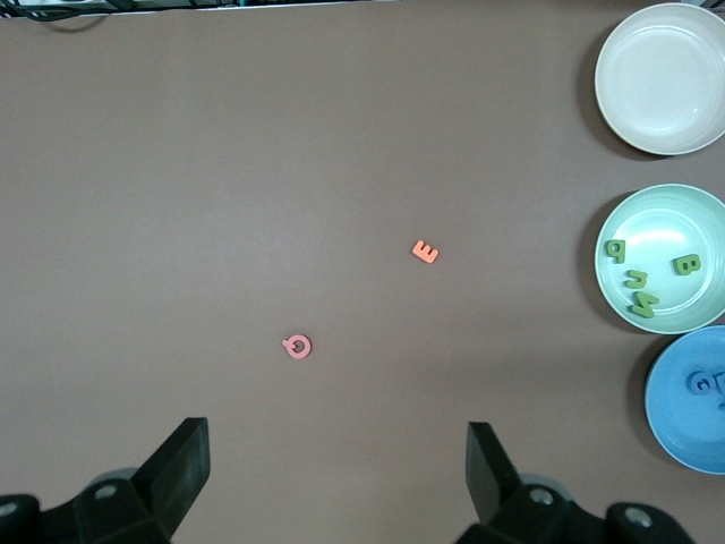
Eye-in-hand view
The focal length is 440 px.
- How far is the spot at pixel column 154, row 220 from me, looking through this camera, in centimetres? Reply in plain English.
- The distance between the lens and the spot at pixel column 154, row 220 is 61.1 cm.
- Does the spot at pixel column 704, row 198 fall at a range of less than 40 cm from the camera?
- nope
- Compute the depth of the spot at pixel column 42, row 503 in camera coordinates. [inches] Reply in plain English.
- The depth of the spot at pixel column 42, row 503 is 24.4 in.
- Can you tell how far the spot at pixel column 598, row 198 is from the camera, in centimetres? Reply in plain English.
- From where the picture was taken, the spot at pixel column 598, row 198 is about 59.8 cm away.
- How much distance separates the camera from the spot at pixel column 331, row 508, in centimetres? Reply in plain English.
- In camera coordinates, the spot at pixel column 331, row 508 has a depth of 61.2 cm.
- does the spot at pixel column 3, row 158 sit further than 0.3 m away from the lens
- yep
